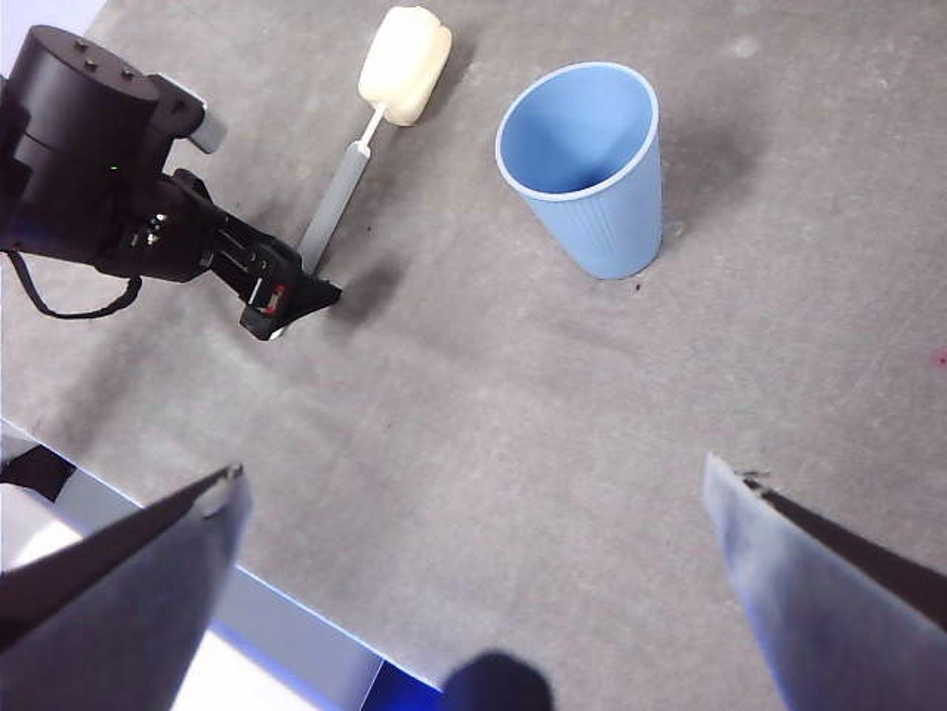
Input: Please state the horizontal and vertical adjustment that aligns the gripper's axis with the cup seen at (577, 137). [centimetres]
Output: right: 5 cm, up: 5 cm
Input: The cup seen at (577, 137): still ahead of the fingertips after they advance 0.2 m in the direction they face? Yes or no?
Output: yes
